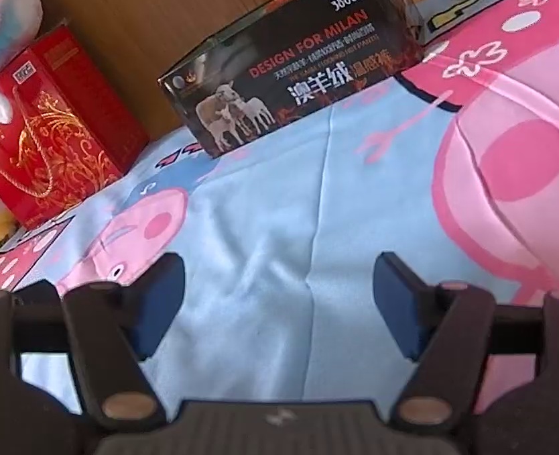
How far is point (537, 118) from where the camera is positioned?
0.20 meters

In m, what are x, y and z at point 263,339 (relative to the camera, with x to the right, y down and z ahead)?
(-0.007, 0.047, 0.207)

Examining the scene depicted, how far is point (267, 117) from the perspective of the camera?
38.0cm

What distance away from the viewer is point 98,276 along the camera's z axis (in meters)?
0.36

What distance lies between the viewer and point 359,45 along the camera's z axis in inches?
12.79

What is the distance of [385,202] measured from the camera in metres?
0.23

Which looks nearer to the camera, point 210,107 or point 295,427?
point 295,427

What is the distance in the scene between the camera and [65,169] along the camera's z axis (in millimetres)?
574

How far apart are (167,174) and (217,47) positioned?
0.15 m

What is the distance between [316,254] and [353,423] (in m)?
0.17

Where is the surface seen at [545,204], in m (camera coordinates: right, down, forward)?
(0.097, -0.005, 0.165)

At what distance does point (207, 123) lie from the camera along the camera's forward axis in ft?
1.30

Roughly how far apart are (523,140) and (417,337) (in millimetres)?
138

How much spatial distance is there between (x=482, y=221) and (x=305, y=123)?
0.20m

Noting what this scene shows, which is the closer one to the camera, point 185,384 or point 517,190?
point 517,190

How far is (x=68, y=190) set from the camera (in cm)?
59.2

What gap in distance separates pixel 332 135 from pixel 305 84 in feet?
0.20

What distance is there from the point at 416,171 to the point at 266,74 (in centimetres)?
17.1

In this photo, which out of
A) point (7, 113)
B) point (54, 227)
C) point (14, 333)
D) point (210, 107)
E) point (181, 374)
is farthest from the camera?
point (54, 227)

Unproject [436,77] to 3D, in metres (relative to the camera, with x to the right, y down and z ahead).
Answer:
(0.098, -0.090, 0.288)

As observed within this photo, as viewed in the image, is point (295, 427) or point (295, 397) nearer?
point (295, 427)

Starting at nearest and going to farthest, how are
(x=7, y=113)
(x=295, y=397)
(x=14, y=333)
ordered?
(x=14, y=333) → (x=295, y=397) → (x=7, y=113)

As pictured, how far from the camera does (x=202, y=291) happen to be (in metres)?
0.26
